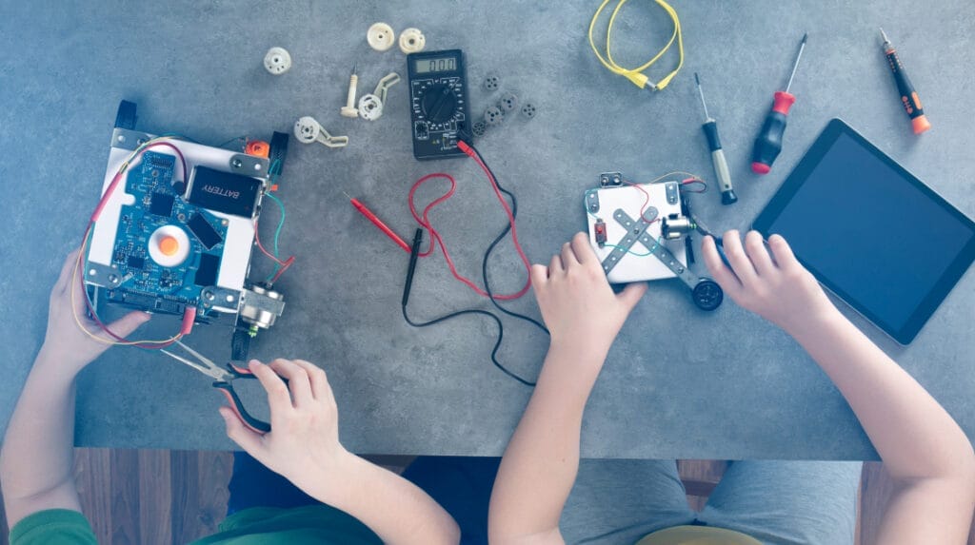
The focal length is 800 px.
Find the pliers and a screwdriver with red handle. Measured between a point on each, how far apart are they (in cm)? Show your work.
Pliers: at (224, 382), depth ~ 89.0 cm
Screwdriver with red handle: at (775, 124), depth ~ 91.6 cm
Gap across the image ~ 68.6 cm
Depth gap = 91.6 - 89.0 = 2.6 cm
Total distance = sqrt(gap across the image**2 + depth gap**2) = sqrt(68.6**2 + 2.6**2) = 68.6 cm
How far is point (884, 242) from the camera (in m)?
0.904
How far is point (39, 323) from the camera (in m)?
0.959
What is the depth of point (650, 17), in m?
0.946
